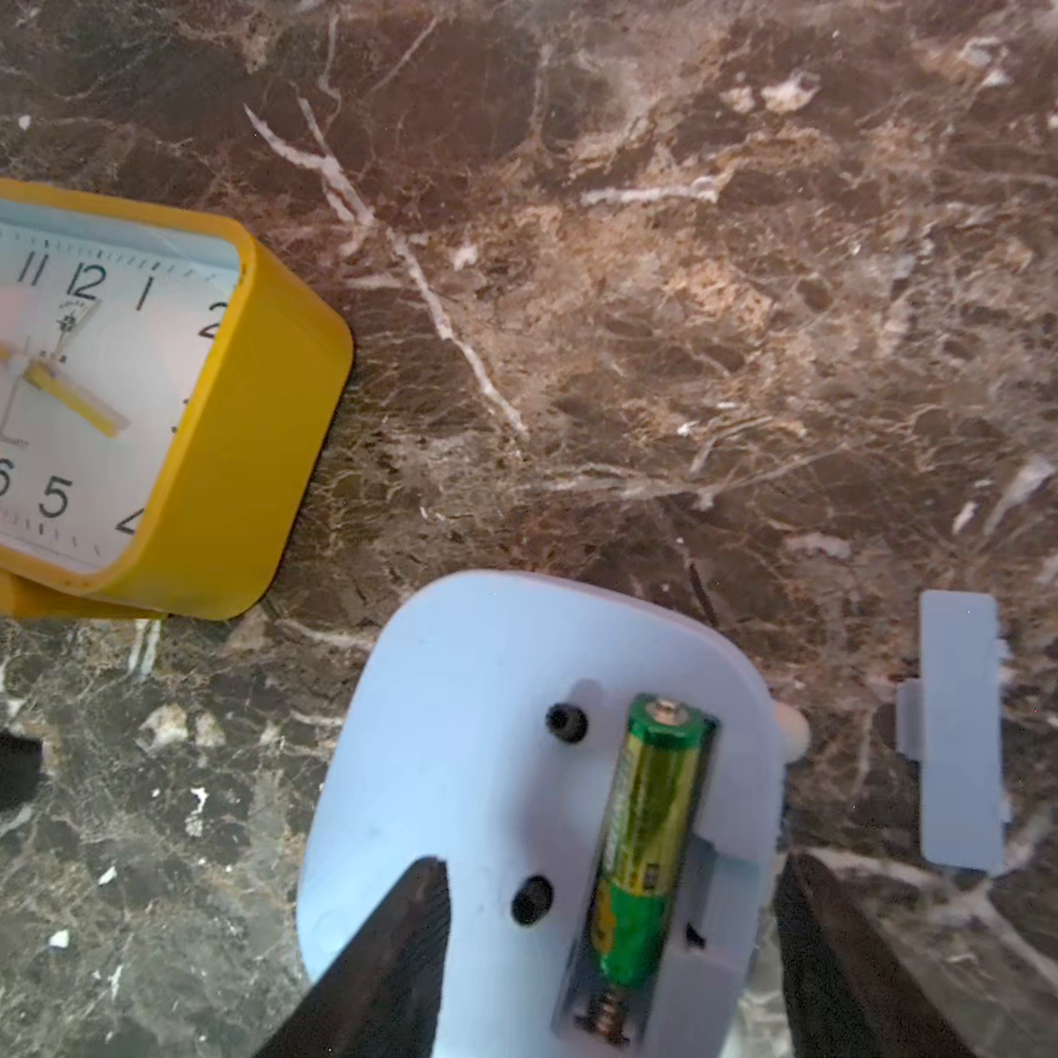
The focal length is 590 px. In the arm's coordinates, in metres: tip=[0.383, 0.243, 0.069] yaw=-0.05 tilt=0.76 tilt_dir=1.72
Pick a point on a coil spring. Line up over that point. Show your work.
Coil spring: pixel (609, 1018)
Going straight down, the gripper lands at: (615, 878)
Offset right in the image ≈ -0.002 m
Offset up in the image ≈ -0.021 m
Image right, in the arm's axes = (cos(yaw), sin(yaw)) = (cos(-0.05), sin(-0.05)) = (0.999, -0.050)
Image up, in the arm's axes = (-sin(yaw), cos(yaw)) = (0.050, 0.999)
Move = offset right * image right + offset up * image up = -0.002 * (0.999, -0.050) + (-0.021) * (0.050, 0.999) = (-0.003, -0.021) m
Goal = tip + move = (0.383, 0.243) + (-0.003, -0.021) = (0.380, 0.222) m
Length of the move = sqrt((-0.003)^2 + (-0.021)^2) = 0.021 m
Lined up before the move (within 0.02 m)? 0.021 >= 0.02, so no
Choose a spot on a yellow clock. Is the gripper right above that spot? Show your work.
Yellow clock: pixel (42, 383)
Going straight down, the gripper lands at: (615, 878)
Offset right in the image ≈ -0.165 m
Offset up in the image ≈ 0.107 m
Image right, in the arm's axes = (cos(yaw), sin(yaw)) = (cos(-0.05), sin(-0.05)) = (0.999, -0.050)
Image up, in the arm's axes = (-sin(yaw), cos(yaw)) = (0.050, 0.999)
Move = offset right * image right + offset up * image up = -0.165 * (0.999, -0.050) + 0.107 * (0.050, 0.999) = (-0.159, 0.115) m
Goal = tip + move = (0.383, 0.243) + (-0.159, 0.115) = (0.224, 0.358) m
Length of the move = sqrt((-0.159)^2 + 0.115^2) = 0.196 m
Lined up (within 0.02 m)? 0.196 >= 0.02, so no
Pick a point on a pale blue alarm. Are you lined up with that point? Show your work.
Pale blue alarm: pixel (466, 733)
Going straight down, the gripper lands at: (615, 878)
Offset right in the image ≈ -0.028 m
Offset up in the image ≈ 0.022 m
Image right, in the arm's axes = (cos(yaw), sin(yaw)) = (cos(-0.05), sin(-0.05)) = (0.999, -0.050)
Image up, in the arm's axes = (-sin(yaw), cos(yaw)) = (0.050, 0.999)
Move = offset right * image right + offset up * image up = -0.028 * (0.999, -0.050) + 0.022 * (0.050, 0.999) = (-0.027, 0.023) m
Goal = tip + move = (0.383, 0.243) + (-0.027, 0.023) = (0.356, 0.266) m
Length of the move = sqrt((-0.027)^2 + 0.023^2) = 0.035 m
Lined up (within 0.02 m)? 0.035 >= 0.02, so no
